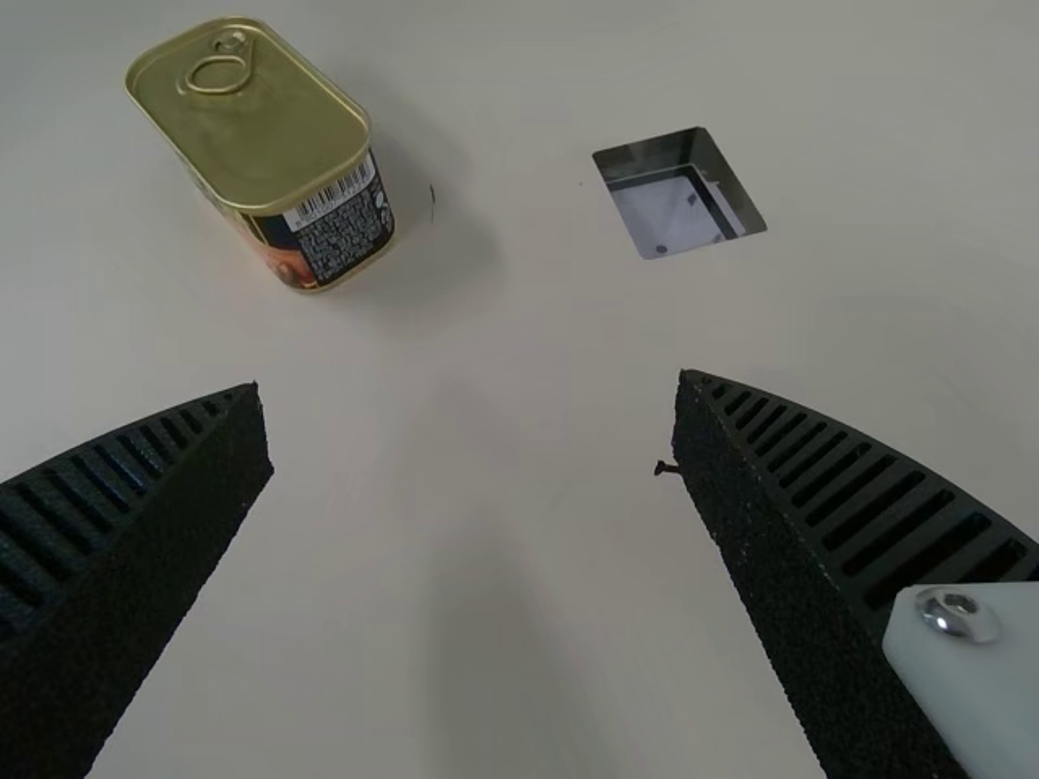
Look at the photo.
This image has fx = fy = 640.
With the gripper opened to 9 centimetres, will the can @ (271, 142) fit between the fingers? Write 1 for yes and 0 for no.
1
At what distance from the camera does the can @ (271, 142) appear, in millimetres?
217 millimetres or so.
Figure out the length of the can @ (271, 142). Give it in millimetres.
Approximately 112 millimetres.
